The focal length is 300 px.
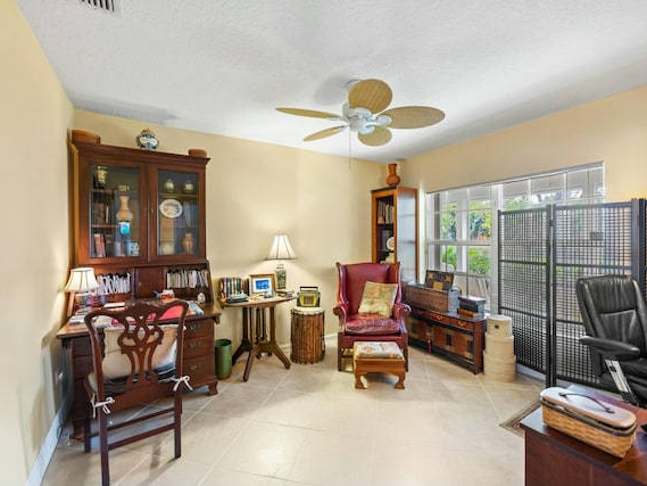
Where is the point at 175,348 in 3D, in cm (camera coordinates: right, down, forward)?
(-101, 72, 209)

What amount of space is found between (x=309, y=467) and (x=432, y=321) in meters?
2.25

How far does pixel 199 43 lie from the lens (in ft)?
6.07

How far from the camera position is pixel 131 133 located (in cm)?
302

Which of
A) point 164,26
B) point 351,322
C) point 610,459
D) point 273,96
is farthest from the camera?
point 351,322

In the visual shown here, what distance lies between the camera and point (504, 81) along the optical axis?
2230 millimetres

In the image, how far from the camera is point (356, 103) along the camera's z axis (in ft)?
6.43

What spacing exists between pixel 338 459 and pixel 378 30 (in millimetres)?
2582

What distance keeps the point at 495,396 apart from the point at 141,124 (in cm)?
420

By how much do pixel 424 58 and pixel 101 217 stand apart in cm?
290

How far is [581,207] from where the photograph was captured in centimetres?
249

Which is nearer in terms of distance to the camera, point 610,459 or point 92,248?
point 610,459

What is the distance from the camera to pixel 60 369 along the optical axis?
234cm

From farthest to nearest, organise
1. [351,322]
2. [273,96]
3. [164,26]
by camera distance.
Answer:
[351,322]
[273,96]
[164,26]

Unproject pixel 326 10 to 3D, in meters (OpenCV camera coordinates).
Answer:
(0.02, -1.20, 1.56)

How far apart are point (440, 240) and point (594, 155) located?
189 cm

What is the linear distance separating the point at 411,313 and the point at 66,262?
357cm

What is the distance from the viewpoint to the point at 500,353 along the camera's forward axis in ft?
9.46

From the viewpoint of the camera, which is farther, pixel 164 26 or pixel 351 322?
pixel 351 322

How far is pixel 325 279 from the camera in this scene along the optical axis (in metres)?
4.21

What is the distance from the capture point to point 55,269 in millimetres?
2216

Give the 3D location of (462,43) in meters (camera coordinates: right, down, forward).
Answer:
(0.84, -1.21, 1.80)

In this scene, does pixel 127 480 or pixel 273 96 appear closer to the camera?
pixel 127 480
